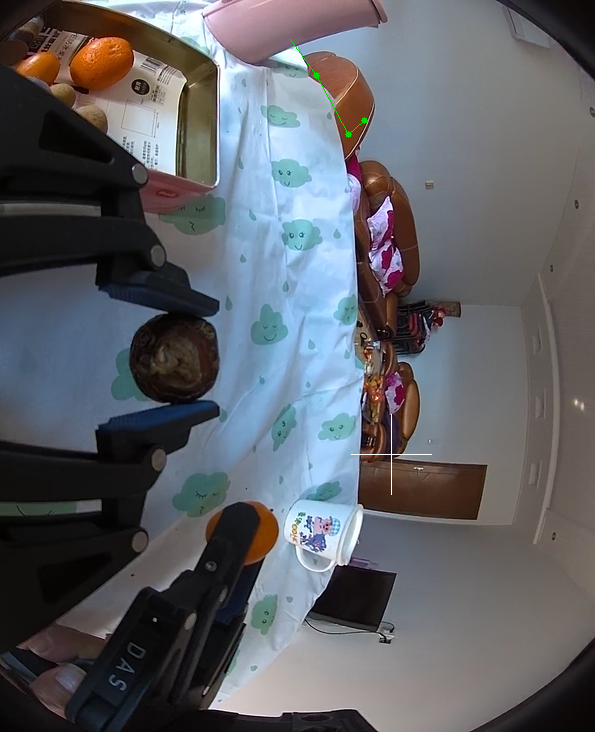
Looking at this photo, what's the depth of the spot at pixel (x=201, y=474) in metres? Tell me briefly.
Close to 0.21 m.
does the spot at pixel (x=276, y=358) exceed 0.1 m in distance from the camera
Yes
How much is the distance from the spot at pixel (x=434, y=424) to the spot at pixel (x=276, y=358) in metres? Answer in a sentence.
They're about 4.23 m apart.
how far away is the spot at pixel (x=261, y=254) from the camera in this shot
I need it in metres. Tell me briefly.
0.28 m.
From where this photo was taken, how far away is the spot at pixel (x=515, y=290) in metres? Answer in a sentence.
I'd estimate 3.12 m.
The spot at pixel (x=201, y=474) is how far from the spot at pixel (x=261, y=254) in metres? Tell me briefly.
Around 0.22 m.
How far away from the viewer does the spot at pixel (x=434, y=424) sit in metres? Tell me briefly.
About 3.71 m.
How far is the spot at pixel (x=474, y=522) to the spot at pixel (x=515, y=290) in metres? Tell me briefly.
About 3.63 m, straight-line.
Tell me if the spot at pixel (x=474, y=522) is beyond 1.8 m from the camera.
Yes
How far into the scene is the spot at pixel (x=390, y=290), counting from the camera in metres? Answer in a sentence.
That's 3.11 m.
